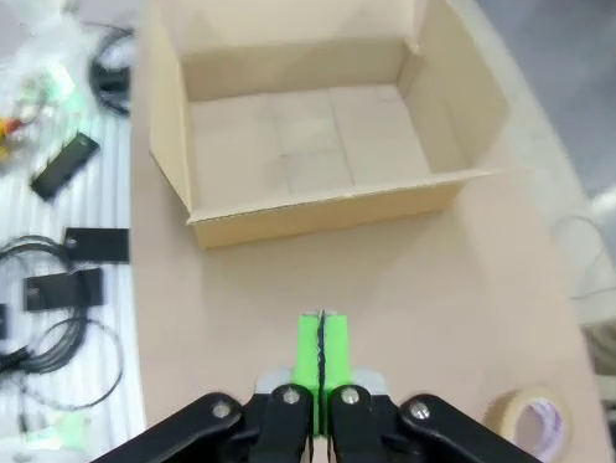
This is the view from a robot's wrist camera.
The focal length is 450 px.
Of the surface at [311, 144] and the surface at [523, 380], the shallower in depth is the surface at [523, 380].
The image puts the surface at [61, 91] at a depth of 0.79 m.
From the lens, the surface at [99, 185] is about 0.75 m away.
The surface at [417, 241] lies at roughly 0.60 m from the camera.
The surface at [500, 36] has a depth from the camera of 2.16 m.
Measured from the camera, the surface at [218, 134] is 0.64 m away.
